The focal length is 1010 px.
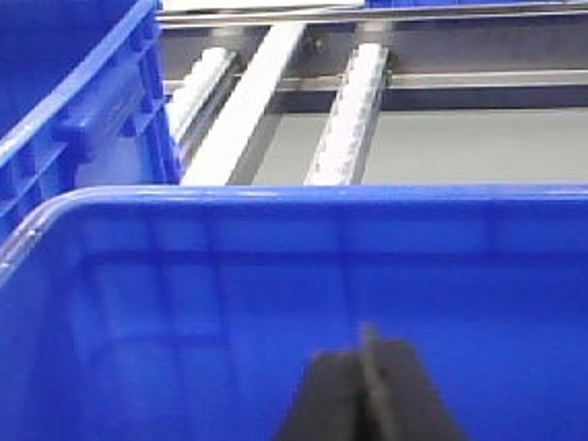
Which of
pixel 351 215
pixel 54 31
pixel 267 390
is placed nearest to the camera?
pixel 351 215

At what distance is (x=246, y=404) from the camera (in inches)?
21.23

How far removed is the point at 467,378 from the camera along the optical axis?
0.51m

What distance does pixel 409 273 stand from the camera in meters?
0.48

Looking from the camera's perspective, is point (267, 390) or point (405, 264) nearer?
point (405, 264)

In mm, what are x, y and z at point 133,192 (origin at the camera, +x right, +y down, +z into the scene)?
(-77, -14, 491)

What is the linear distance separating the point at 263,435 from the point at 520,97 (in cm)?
65.6

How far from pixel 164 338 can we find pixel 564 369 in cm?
20.0

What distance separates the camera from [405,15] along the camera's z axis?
113.0 cm

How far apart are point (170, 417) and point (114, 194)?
0.433ft

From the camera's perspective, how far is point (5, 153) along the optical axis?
0.55m

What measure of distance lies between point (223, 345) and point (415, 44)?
68.1 centimetres

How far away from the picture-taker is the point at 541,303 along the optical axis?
47.5 centimetres

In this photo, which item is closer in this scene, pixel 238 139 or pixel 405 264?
pixel 405 264

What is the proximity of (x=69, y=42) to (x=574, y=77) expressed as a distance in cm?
55.7

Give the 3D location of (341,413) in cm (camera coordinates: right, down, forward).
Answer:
(0.5, 1.8, 9.7)

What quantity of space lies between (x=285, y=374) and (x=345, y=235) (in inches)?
3.55

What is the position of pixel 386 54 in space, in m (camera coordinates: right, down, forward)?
(0.104, -0.186, 1.122)

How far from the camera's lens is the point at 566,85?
1081mm

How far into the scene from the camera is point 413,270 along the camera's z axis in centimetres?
47.8

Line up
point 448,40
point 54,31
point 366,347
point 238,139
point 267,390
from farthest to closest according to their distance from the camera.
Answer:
point 448,40, point 238,139, point 54,31, point 267,390, point 366,347

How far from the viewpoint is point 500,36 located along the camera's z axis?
3.628ft

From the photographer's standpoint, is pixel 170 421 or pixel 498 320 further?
pixel 170 421
